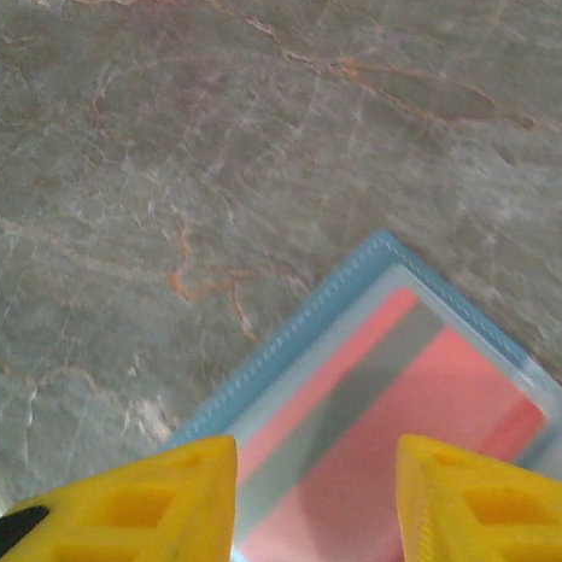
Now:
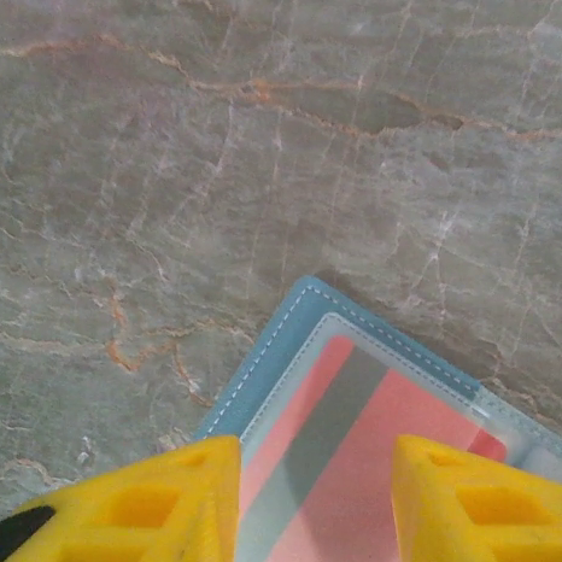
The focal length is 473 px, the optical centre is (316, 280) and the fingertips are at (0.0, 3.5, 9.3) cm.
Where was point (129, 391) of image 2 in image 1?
[184, 319]
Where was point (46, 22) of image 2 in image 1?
out of view
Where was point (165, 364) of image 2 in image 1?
[222, 300]
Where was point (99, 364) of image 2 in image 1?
[158, 291]
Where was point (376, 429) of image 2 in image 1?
[417, 389]
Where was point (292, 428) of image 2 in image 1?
[329, 382]
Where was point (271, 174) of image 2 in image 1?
[348, 143]
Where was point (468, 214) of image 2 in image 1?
[528, 206]
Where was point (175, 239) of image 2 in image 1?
[248, 188]
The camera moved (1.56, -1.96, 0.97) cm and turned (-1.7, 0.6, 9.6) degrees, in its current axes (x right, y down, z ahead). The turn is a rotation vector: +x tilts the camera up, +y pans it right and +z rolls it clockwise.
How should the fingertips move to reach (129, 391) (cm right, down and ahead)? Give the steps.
Match in image 1: (184, 319)
Lens distortion: small
With the camera's turn undone = (184, 319) rotated by (1.7, -0.6, -9.6) degrees = (186, 327)
Parallax in y = 327 - 391 = -64 px
Pixels from centre = 327 - 280 = 47 px
Depth = (focal length * move down - pixels from centre * move ahead) / parallax = (473 * (-1.96) - 47 * 0.97) / (-64) = (-927.08 - 45.59) / (-64) = -972.67 / (-64) = 15.2 cm
Right of the camera = (x - centre x) * depth / focal length = (129 - 316) * 15.2 / 473 = -6.0 cm
Down from the camera = (y - centre y) * depth / focal length = (391 - 280) * 15.2 / 473 = 3.6 cm
Offset = (right, down, depth) - fingertips = (-6.0, 3.6, 15.2) - (0.0, 3.5, 9.3) = (-6.0, 0.1, 5.9) cm
Is that point where the fingertips would close? no
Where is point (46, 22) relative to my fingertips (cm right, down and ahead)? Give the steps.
Match in image 1: out of view, so can't triangulate
Estimated depth ~ 19.3 cm
Right of the camera ~ -11.1 cm
Down from the camera ~ -10.7 cm
Offset = (right, down, depth) - fingertips = (-11.1, -10.7, 19.3) - (0.0, 3.5, 9.3) = (-11.1, -14.2, 10.0) cm
Is that point where the fingertips would close? no
